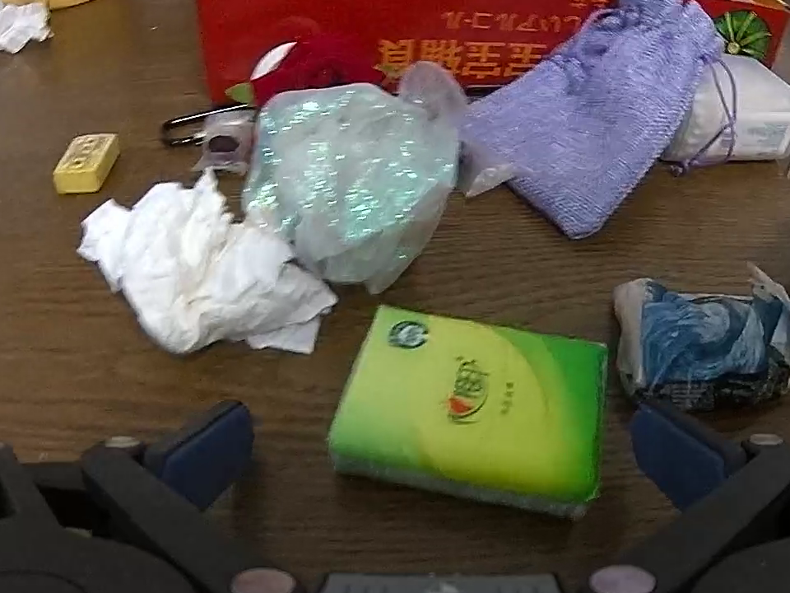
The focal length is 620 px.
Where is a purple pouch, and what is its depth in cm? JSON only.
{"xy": [601, 114], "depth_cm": 25.3}
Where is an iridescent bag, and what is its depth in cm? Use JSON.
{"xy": [354, 180], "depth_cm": 17.3}
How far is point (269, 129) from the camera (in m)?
0.188
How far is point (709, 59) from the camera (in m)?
0.261
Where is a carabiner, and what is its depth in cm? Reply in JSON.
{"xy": [193, 127], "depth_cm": 27.9}
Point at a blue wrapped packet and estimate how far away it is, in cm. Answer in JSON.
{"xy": [708, 345], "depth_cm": 17.0}
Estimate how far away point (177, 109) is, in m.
0.295
